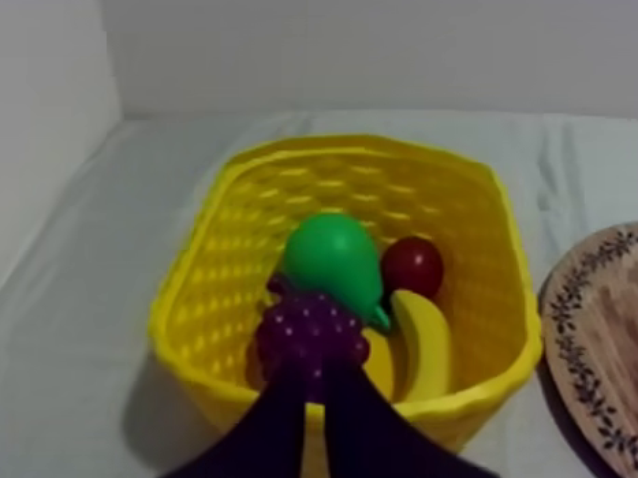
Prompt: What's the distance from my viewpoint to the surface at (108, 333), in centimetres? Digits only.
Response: 40.4

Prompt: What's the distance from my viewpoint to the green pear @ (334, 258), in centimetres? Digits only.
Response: 36.5

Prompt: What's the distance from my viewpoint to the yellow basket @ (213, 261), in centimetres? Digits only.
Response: 33.7

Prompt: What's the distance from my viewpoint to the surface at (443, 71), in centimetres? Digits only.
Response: 66.3

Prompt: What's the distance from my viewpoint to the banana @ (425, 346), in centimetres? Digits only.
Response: 32.7

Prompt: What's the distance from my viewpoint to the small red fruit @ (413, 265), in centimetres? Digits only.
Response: 37.8

